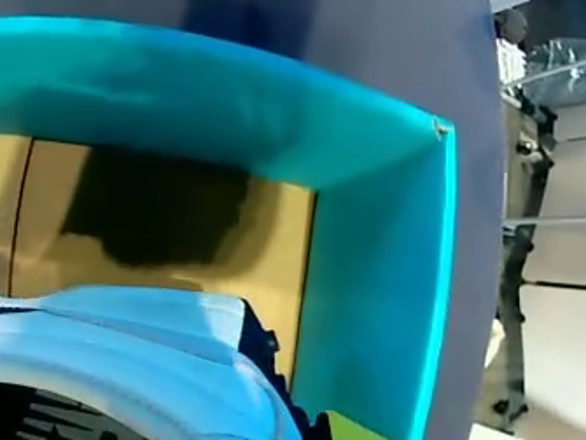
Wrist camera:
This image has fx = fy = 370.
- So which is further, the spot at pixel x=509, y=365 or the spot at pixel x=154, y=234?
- The spot at pixel x=509, y=365
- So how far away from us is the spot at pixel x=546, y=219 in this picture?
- Approximately 1285 millimetres
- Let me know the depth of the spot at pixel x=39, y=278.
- Approximately 201 millimetres
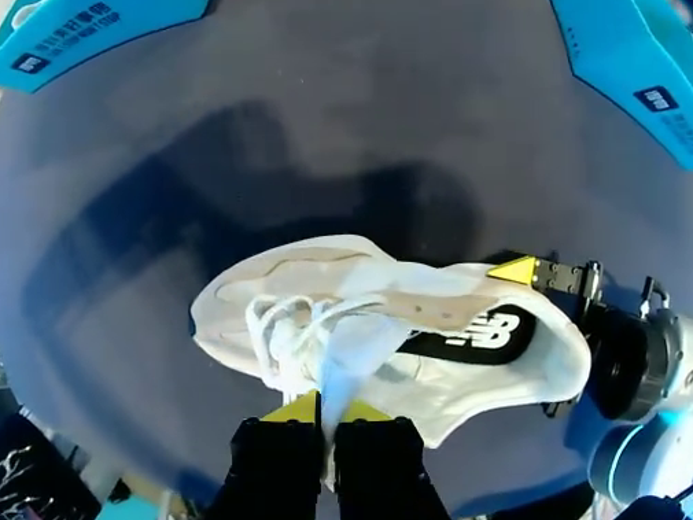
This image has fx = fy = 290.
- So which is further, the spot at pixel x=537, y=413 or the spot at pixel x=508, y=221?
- The spot at pixel x=537, y=413
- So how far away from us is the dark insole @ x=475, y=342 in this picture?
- Approximately 204 millimetres
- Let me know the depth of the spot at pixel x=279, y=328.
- Approximately 152 millimetres
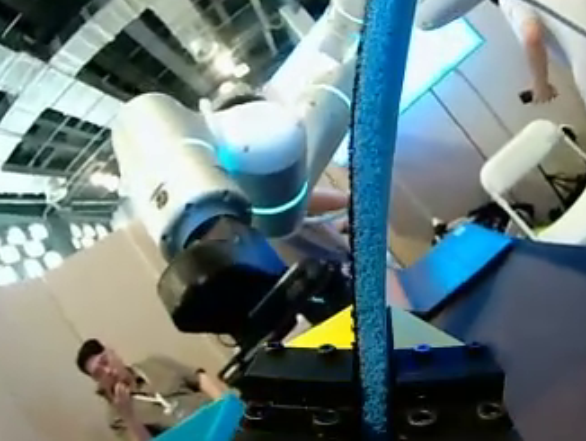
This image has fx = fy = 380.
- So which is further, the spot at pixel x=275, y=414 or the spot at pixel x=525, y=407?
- The spot at pixel x=525, y=407
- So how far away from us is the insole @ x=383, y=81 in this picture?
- Approximately 59 millimetres
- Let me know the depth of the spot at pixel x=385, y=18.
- Approximately 55 millimetres
